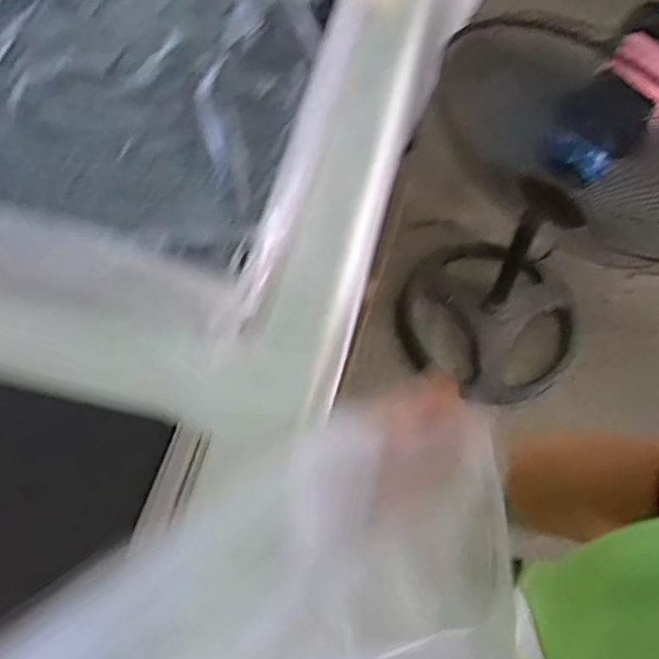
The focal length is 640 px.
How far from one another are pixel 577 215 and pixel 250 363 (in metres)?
0.490

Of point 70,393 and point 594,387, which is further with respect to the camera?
point 594,387

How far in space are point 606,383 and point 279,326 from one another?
1.193m

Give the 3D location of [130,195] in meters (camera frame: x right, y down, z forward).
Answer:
(-0.143, -0.096, 0.490)

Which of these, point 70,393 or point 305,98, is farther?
point 305,98

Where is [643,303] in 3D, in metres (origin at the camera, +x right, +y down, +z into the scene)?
(0.731, -0.058, 1.425)

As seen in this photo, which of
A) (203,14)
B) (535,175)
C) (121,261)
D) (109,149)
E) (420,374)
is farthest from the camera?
(420,374)

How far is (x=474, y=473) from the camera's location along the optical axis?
7.04 inches

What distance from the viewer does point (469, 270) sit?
146.8cm

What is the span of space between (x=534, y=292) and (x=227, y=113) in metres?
1.059

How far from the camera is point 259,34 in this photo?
559mm

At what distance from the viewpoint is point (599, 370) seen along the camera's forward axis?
1449 millimetres

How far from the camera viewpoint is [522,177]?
0.799 meters

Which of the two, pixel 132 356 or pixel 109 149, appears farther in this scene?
pixel 109 149

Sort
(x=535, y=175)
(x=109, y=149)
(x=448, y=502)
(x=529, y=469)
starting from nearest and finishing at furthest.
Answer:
(x=448, y=502) → (x=529, y=469) → (x=109, y=149) → (x=535, y=175)

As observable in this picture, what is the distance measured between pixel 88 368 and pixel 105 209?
4.57 inches

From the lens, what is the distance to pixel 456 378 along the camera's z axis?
150.1 cm

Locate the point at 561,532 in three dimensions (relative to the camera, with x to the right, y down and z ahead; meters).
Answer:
(0.138, 0.120, 0.361)

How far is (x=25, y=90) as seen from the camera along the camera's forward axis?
1.771 ft

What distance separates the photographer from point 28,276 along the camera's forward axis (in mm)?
472

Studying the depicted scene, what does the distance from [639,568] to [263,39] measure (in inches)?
19.65

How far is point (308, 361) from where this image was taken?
1.622ft

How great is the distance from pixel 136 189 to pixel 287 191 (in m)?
0.113
